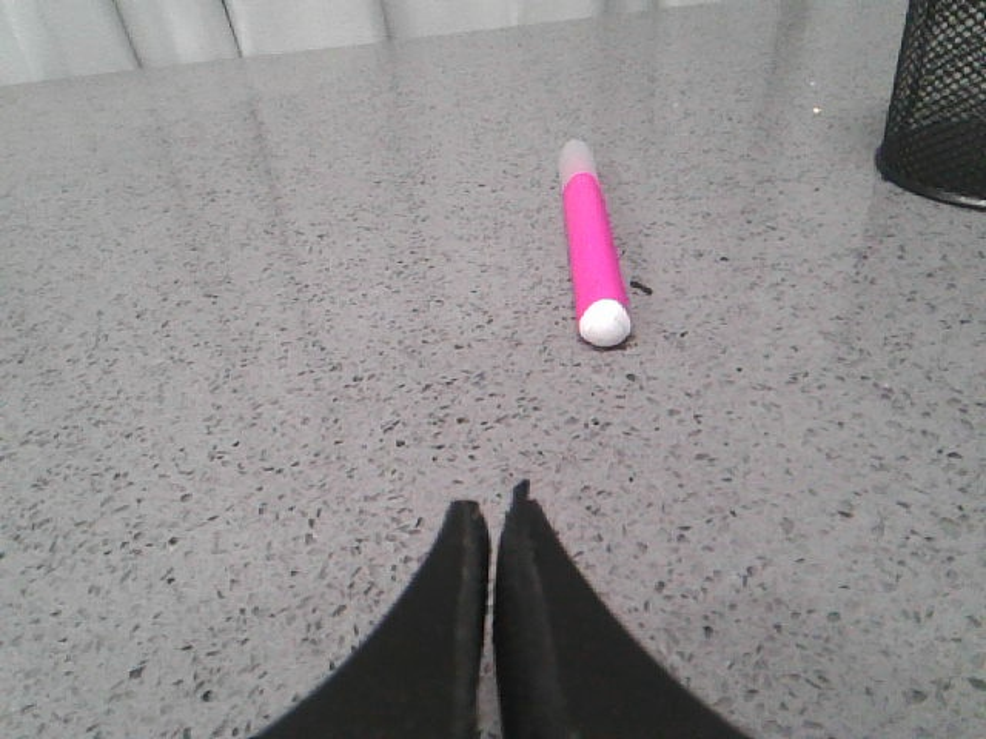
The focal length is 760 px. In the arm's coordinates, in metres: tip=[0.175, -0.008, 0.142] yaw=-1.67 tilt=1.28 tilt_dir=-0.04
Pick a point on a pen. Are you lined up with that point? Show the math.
Pen: at (595, 245)
Spot straight below the gripper: (526, 700)
Gap right in the picture ≈ 0.029 m
Gap up in the picture ≈ 0.151 m
Picture right, in the arm's axes = (cos(yaw), sin(yaw)) = (cos(-1.67), sin(-1.67)) = (-0.099, -0.995)
Picture up, in the arm's axes = (-sin(yaw), cos(yaw)) = (0.995, -0.099)
Move = gap right × picture right + gap up × picture up = 0.029 × (-0.099, -0.995) + 0.151 × (0.995, -0.099) = (0.147, -0.044) m
New position = tip + move = (0.175, -0.008) + (0.147, -0.044) = (0.322, -0.052) m
Distance to move = √(0.147² + (-0.044)²) = 0.153 m
Lined up (within 0.02 m)? 0.153 ≥ 0.02, so no
